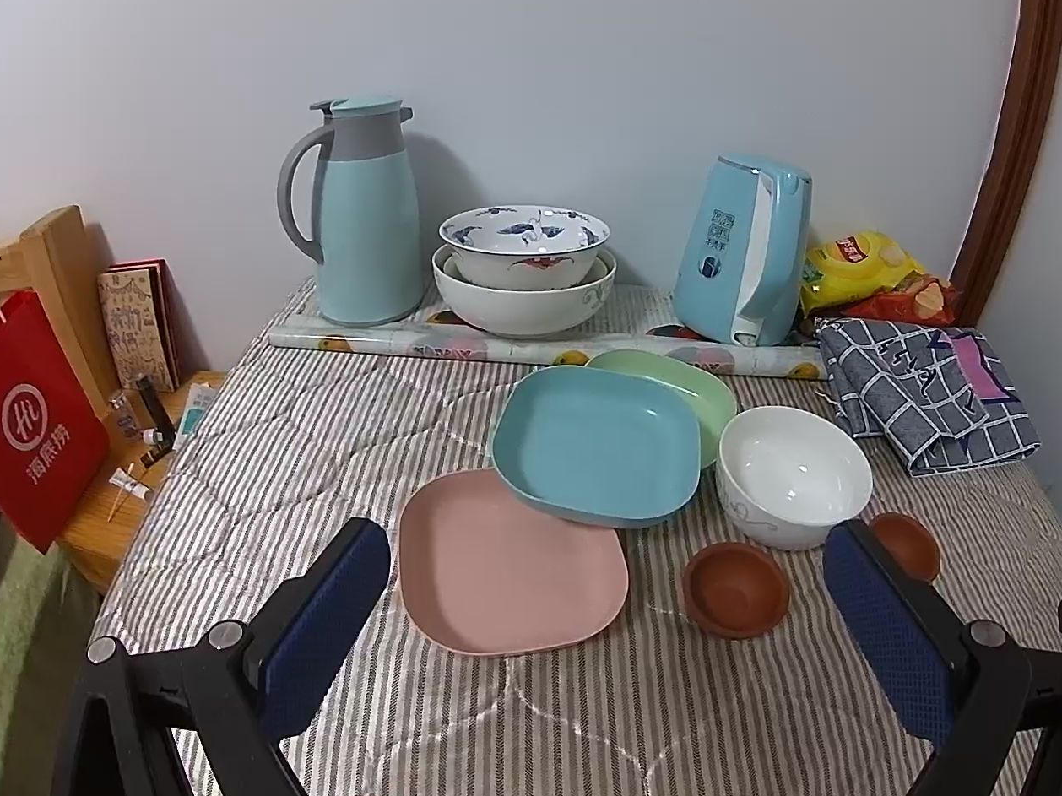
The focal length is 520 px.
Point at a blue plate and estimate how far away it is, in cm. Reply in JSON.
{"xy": [604, 449], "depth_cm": 38.3}
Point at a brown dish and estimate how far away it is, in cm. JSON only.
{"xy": [735, 593], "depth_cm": 32.4}
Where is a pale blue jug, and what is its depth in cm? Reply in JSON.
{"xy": [365, 208], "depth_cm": 45.9}
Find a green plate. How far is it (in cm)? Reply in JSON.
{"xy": [702, 392], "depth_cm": 47.7}
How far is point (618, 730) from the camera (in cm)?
24.6
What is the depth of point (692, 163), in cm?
59.5
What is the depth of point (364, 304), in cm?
50.9
